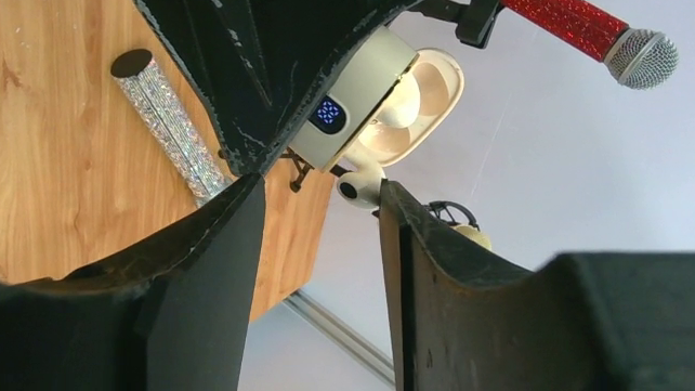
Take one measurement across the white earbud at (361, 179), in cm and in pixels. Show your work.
Actual span ≈ 1.8 cm
Endpoints: (355, 205), (369, 152)
Span in the image = √((369 − 355)² + (205 − 152)²) = 55 px
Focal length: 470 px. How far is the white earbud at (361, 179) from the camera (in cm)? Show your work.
Depth = focal length × actual span / span in the image = 470 × 1.8 / 55 = 15.4 cm
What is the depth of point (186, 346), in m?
0.078
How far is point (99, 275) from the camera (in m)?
0.068
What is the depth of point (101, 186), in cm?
45.0
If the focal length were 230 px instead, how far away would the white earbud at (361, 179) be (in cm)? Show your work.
Depth = focal length × actual span / span in the image = 230 × 1.8 / 55 = 7.5 cm
